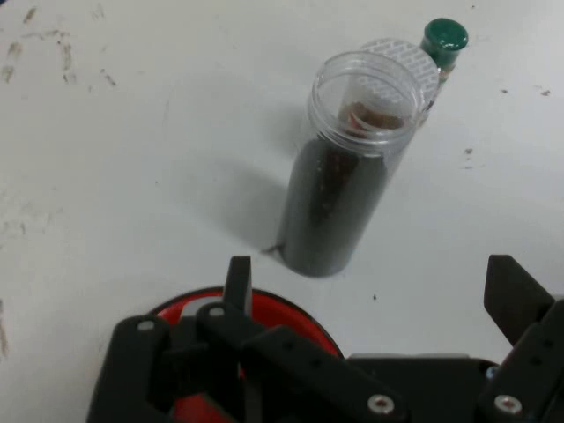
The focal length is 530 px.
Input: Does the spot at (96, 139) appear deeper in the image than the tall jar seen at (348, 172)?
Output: yes
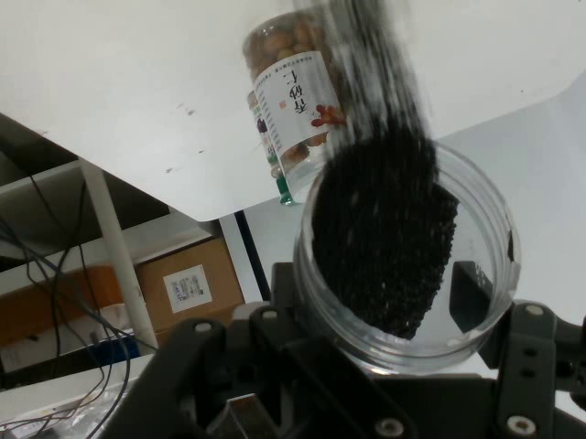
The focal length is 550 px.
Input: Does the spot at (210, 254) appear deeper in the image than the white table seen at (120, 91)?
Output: yes
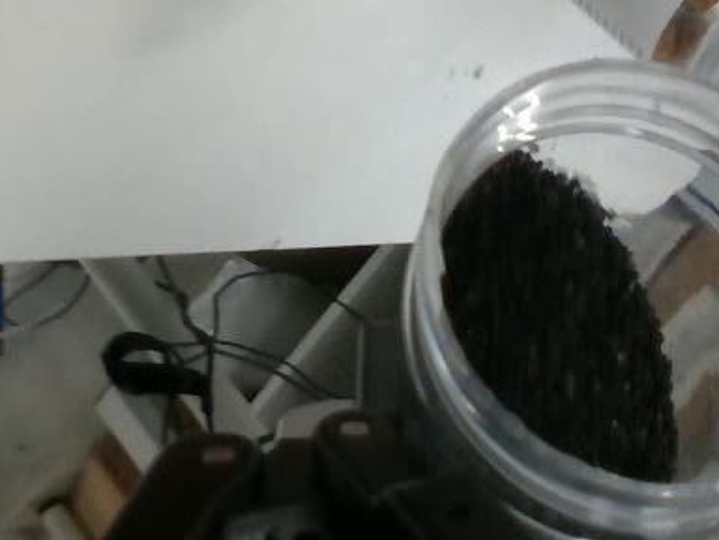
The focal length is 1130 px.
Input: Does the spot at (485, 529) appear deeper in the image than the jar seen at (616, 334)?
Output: no
